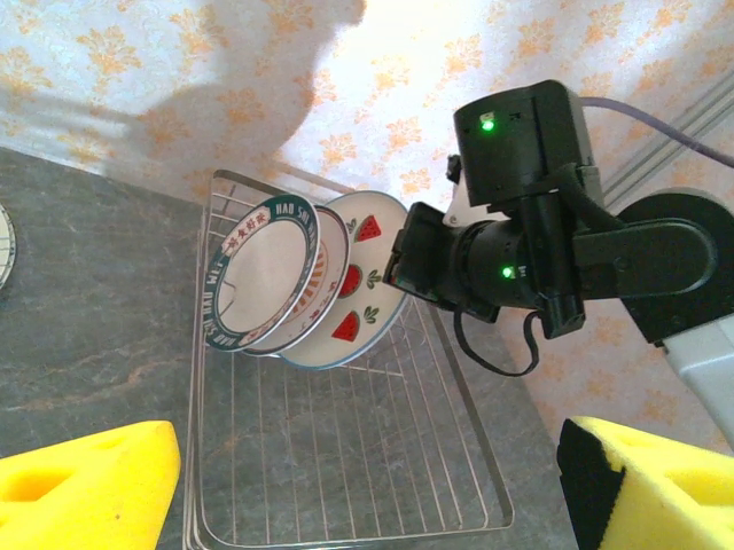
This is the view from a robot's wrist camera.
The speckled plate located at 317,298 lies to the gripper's left.
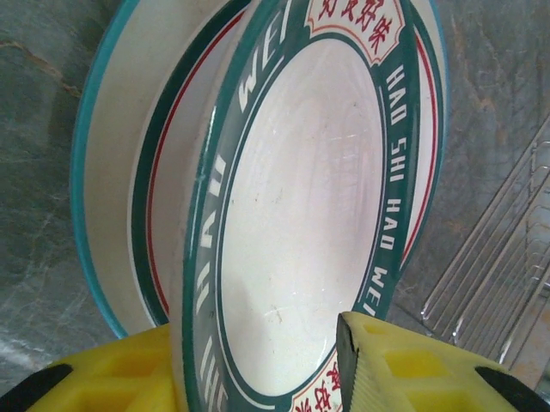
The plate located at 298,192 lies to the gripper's right.
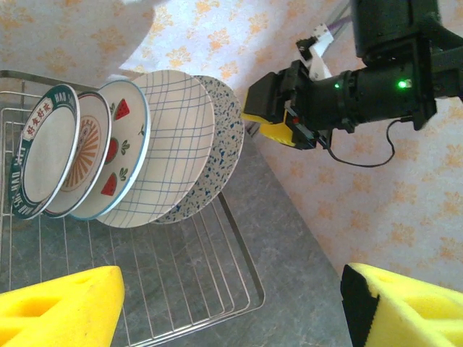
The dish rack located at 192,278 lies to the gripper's left.
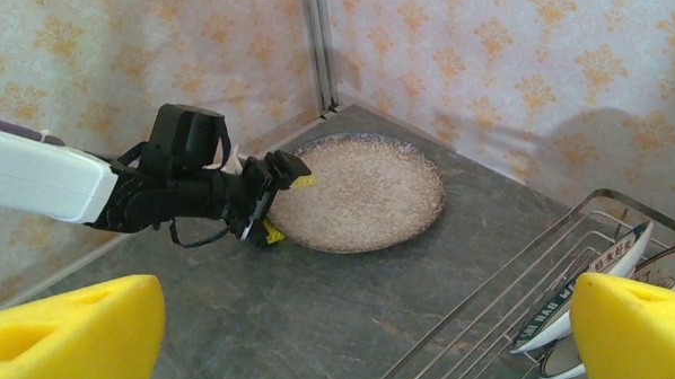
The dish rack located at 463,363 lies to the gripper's right.
